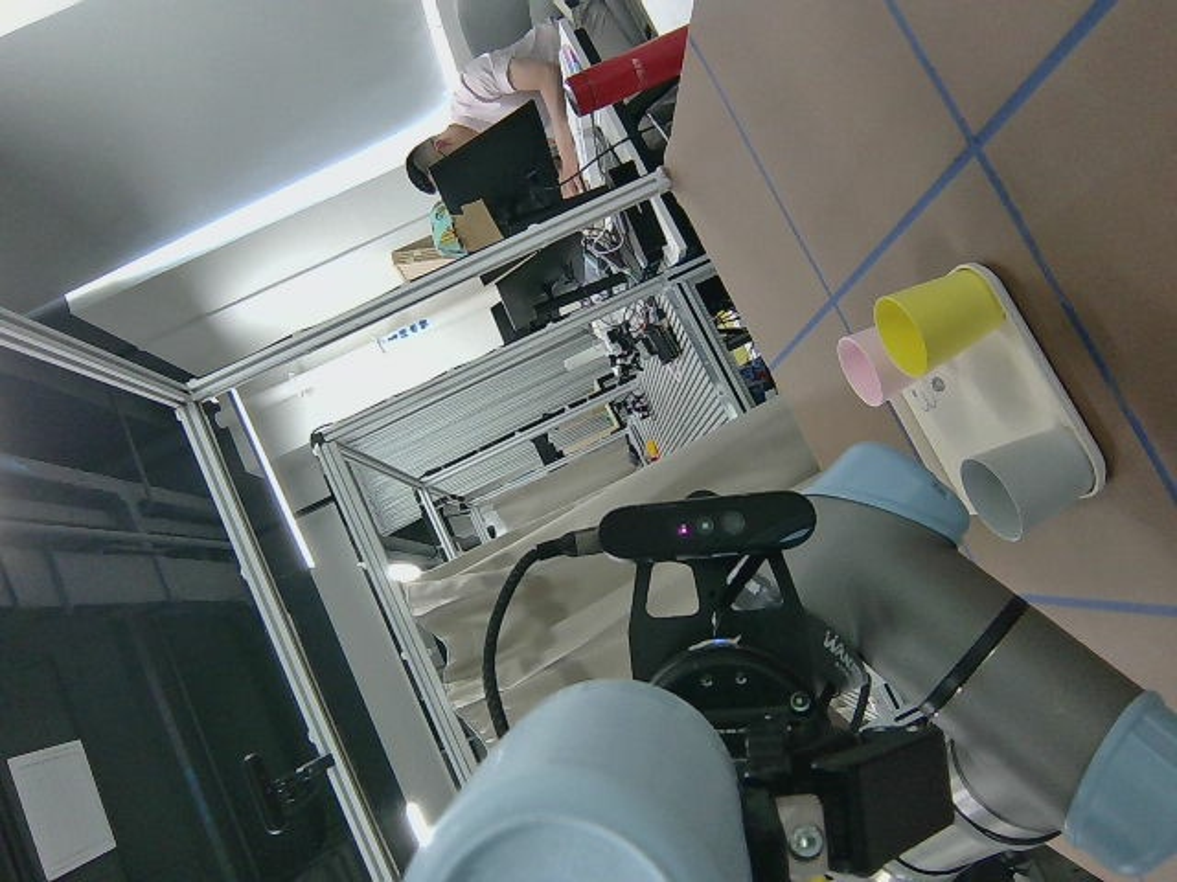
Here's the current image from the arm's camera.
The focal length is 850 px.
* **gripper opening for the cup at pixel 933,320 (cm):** 6.6
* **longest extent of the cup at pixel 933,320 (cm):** 9.7
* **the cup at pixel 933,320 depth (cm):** 69.2
